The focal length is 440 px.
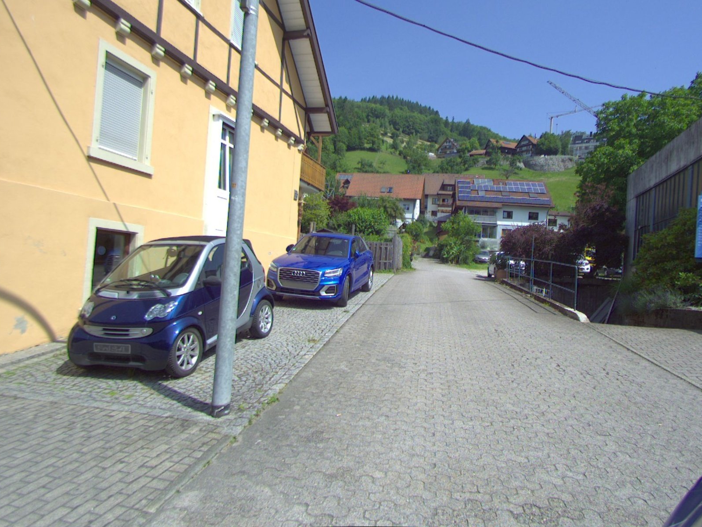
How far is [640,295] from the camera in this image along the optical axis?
10493mm

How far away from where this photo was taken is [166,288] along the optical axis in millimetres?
5160

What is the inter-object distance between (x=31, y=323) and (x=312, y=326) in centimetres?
401

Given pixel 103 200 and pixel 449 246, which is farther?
pixel 449 246

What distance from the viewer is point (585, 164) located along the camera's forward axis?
142 ft

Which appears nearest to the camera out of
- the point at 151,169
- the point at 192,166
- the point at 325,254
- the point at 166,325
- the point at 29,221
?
the point at 166,325

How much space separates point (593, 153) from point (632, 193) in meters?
31.5

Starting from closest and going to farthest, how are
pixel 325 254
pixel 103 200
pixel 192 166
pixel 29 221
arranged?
1. pixel 29 221
2. pixel 103 200
3. pixel 192 166
4. pixel 325 254

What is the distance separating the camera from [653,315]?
34.1ft

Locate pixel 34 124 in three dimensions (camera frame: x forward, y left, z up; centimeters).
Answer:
(612, 433, 183)

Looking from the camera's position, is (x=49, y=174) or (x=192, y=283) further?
(x=49, y=174)

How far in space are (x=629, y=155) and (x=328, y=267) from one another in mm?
42586

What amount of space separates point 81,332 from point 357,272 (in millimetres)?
6178

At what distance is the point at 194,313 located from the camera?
5.10 meters

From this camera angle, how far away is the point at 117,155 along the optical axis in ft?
24.2

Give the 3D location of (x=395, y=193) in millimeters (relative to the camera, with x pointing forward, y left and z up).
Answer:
(75773, -7741, 11714)

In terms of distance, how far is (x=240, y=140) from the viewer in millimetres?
3902

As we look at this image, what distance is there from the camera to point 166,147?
27.7ft

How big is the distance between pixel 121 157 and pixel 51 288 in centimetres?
230

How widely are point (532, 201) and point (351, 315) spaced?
6588 cm

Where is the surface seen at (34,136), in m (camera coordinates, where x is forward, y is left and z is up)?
(6.11, 4.32, 1.66)

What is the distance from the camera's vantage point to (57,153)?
6.43 m

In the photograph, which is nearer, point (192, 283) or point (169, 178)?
point (192, 283)
